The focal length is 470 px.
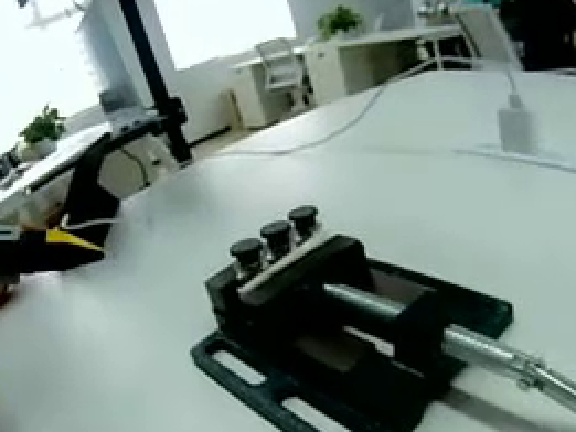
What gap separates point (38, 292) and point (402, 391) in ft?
1.551

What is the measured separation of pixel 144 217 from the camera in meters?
0.617

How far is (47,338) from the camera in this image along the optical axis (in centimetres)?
38.8

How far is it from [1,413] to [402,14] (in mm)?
6023

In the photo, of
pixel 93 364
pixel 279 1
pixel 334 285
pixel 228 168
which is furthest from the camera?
pixel 279 1

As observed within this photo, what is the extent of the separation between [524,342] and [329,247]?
12.4 centimetres

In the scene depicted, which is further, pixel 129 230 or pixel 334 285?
pixel 129 230

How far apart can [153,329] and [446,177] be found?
12.41 inches

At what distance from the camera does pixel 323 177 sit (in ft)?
1.806

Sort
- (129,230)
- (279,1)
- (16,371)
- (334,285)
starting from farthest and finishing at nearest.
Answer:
(279,1)
(129,230)
(16,371)
(334,285)

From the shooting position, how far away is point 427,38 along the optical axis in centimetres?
330.2

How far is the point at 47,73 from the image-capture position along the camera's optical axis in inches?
149.95

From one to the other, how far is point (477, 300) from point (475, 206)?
0.157 m

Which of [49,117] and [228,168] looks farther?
[49,117]

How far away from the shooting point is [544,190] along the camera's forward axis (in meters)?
0.386

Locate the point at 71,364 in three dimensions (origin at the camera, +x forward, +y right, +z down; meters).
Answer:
(0.330, -0.174, 0.108)

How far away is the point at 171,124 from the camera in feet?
3.228

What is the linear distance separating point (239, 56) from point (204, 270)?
477.8 centimetres

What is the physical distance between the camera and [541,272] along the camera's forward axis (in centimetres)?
27.4

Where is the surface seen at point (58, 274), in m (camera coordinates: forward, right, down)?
(0.534, -0.286, 0.058)

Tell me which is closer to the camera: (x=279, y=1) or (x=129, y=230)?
(x=129, y=230)

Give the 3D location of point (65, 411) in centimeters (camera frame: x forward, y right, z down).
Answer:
(27.6, -15.7, 12.4)

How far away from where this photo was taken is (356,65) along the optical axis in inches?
156.22
